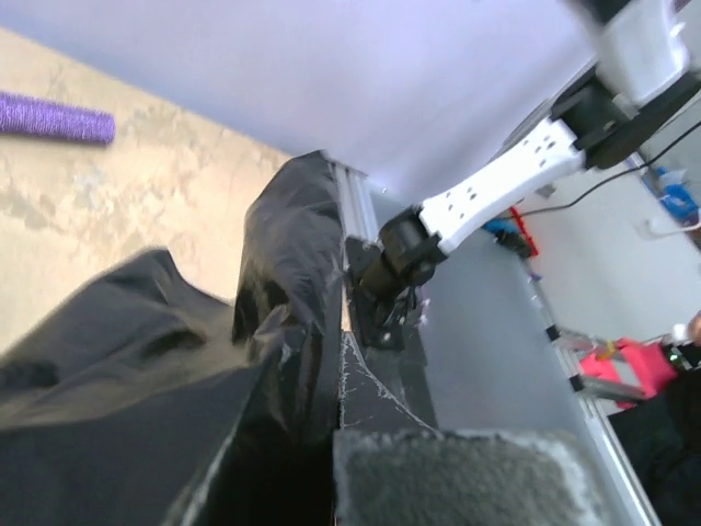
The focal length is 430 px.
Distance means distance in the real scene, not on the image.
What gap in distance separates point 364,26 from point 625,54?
0.390 m

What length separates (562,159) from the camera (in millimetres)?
490

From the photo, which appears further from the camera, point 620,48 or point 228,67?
point 228,67

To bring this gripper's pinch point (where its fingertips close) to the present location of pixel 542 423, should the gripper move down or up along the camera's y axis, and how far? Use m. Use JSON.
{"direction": "down", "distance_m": 0.234}

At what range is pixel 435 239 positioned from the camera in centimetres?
53.9

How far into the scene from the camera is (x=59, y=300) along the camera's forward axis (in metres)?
0.386

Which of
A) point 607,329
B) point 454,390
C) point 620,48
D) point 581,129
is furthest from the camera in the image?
point 607,329

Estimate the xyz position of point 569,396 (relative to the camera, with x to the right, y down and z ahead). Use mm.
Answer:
(401, 245, 802)

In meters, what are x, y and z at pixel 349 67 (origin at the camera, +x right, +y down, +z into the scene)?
(-0.012, -0.318, 0.679)

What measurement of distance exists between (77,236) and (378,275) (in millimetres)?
366

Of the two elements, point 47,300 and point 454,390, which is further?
point 454,390

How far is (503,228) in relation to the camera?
101.9 cm

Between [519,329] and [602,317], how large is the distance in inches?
67.40

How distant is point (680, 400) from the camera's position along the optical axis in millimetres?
868

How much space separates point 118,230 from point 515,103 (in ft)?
2.249

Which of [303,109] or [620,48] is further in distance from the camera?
[303,109]

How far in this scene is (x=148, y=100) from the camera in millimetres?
624

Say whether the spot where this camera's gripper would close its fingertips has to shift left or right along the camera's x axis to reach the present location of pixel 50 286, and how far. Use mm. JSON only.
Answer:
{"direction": "left", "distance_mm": 274}

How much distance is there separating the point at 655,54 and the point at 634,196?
2.315 m

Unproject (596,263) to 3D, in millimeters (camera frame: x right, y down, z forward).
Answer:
(1339, -17, 2377)

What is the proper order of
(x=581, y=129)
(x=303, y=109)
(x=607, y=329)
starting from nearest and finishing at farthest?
(x=581, y=129) → (x=303, y=109) → (x=607, y=329)

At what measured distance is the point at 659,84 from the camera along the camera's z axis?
42.2 cm

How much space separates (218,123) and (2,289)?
437 millimetres

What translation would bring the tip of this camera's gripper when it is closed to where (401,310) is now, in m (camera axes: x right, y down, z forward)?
(0.074, 0.041, 0.490)

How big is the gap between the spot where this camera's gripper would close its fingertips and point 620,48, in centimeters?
37.4

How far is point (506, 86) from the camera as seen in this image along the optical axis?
74.9 centimetres

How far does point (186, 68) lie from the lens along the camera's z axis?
0.636 meters
